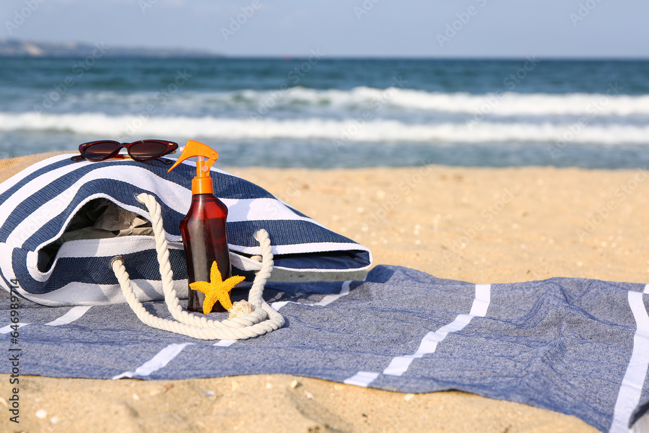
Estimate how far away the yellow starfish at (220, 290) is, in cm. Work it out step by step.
Opposite edges: (188, 285), (245, 277)
True size ≈ 7.2 cm
Apparent size = √((245 − 188)² + (285 − 277)²) = 58 px
Focal length ≈ 990 px
Distance from the camera = focal length × true size ÷ apparent size = 990 × 7.2 ÷ 58 = 122.9 cm
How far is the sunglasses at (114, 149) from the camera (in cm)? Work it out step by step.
Opposite edges: (78, 150), (177, 149)
True size ≈ 13.1 cm
Apparent size = √((177 − 78)² + (150 − 149)²) = 99 px
Distance from the camera = focal length × true size ÷ apparent size = 990 × 13.1 ÷ 99 = 131.0 cm
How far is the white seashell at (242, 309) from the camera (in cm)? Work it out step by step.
Opposite edges: (228, 312), (253, 306)
True size ≈ 3.2 cm
Apparent size = √((253 − 228)² + (312 − 306)²) = 26 px
Distance from the camera = focal length × true size ÷ apparent size = 990 × 3.2 ÷ 26 = 121.8 cm
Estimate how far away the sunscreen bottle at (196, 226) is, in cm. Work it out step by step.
Opposite edges: (180, 154), (203, 310)
True size ≈ 20.0 cm
Apparent size = √((203 − 180)² + (310 − 154)²) = 158 px
Distance from the camera = focal length × true size ÷ apparent size = 990 × 20.0 ÷ 158 = 125.3 cm
